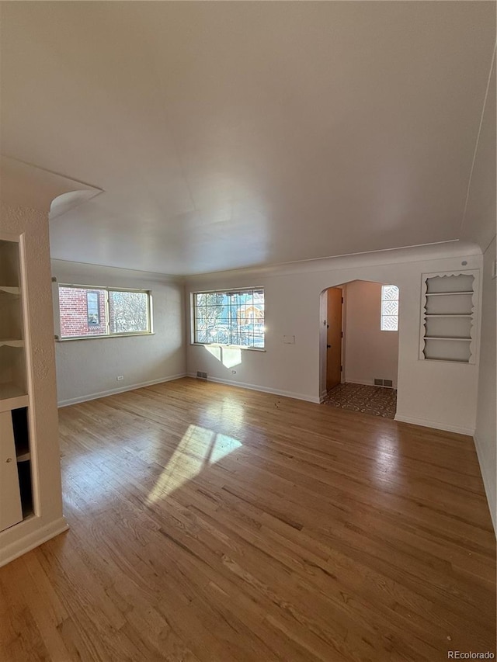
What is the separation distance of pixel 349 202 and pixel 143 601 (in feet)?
9.52

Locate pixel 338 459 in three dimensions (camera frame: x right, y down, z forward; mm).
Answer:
(961, 1361, 2879)

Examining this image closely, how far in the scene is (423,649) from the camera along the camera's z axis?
124cm

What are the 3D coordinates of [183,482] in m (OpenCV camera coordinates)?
(-0.60, 1.39, 2.49)

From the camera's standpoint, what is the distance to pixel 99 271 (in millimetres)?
4973

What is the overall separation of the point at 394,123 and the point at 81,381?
552 centimetres

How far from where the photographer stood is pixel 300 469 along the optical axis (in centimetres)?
269

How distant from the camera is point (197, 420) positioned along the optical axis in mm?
3992

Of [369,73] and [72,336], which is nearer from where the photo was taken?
[369,73]

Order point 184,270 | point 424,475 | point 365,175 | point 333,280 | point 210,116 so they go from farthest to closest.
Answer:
point 184,270 > point 333,280 > point 424,475 > point 365,175 > point 210,116

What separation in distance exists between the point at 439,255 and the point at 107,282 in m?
5.48

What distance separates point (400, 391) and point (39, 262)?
439cm

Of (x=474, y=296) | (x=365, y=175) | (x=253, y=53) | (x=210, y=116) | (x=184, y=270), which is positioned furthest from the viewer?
(x=184, y=270)

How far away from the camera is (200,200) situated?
208 centimetres

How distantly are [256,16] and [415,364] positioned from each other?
4056mm

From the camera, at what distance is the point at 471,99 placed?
1.09 m

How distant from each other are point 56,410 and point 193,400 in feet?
10.1

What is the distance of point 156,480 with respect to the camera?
252 cm

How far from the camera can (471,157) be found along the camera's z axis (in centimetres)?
149

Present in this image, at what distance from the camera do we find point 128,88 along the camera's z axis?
104 centimetres

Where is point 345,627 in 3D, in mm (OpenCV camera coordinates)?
(477, 1453, 1327)

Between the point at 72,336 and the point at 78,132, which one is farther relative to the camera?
the point at 72,336

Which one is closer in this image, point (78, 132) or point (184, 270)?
point (78, 132)
